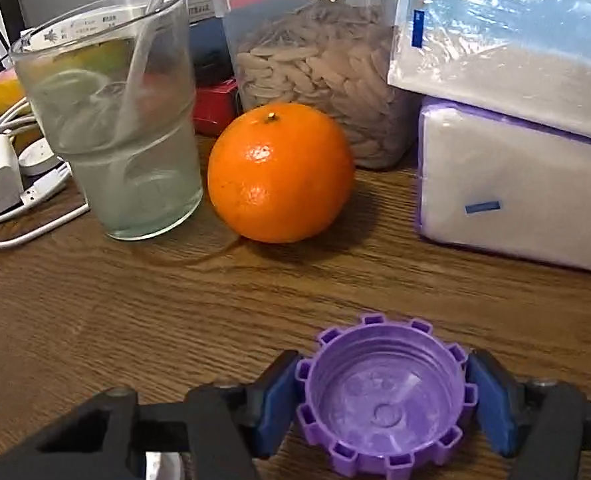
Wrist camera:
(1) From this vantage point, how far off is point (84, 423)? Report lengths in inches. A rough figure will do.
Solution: Depth: 3 inches.
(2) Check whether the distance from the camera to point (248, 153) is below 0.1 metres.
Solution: Nope.
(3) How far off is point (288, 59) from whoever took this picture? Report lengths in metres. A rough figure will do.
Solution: About 0.24 metres from the camera.
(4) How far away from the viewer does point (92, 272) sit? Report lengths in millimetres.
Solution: The depth is 236 millimetres.
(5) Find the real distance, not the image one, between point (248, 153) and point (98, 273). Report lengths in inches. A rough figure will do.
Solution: Close to 4 inches.
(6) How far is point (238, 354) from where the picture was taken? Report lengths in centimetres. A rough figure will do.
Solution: It's roughly 19 centimetres from the lens.
